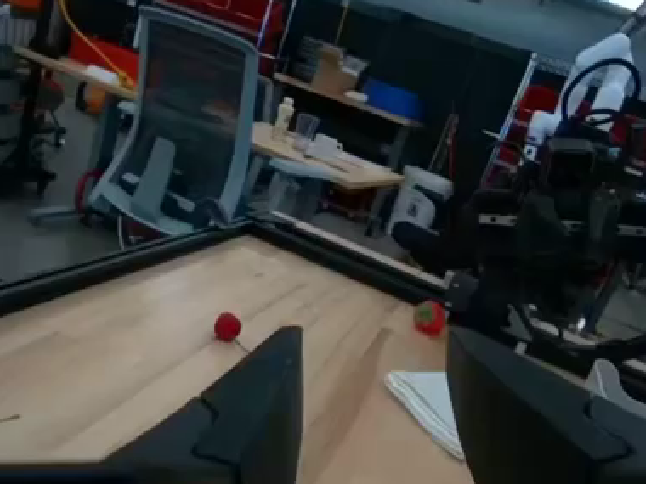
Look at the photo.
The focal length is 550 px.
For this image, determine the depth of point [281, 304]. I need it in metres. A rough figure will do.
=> 0.62 m
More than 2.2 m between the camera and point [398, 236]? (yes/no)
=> yes
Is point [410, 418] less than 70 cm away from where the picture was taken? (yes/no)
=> yes
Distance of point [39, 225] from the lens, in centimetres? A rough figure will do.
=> 284 cm
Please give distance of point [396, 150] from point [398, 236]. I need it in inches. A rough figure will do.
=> 45 in
